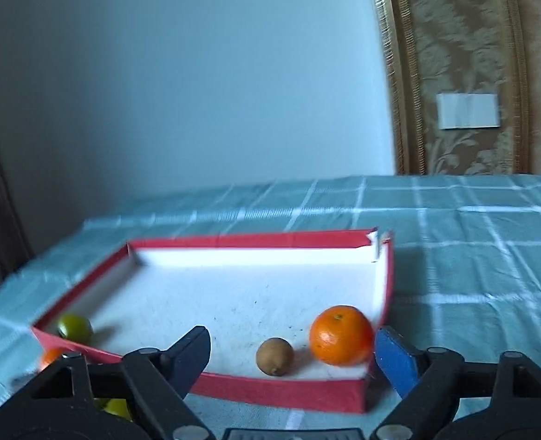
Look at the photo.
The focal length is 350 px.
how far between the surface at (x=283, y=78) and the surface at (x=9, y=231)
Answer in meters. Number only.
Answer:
1.031
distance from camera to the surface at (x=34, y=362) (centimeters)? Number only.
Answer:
27.7
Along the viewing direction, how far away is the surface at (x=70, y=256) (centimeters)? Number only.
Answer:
53.6
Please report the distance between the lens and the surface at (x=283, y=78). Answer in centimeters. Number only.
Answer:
83.6
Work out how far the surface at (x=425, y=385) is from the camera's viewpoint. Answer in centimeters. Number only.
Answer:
6.8
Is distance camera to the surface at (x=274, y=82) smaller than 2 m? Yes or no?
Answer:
yes
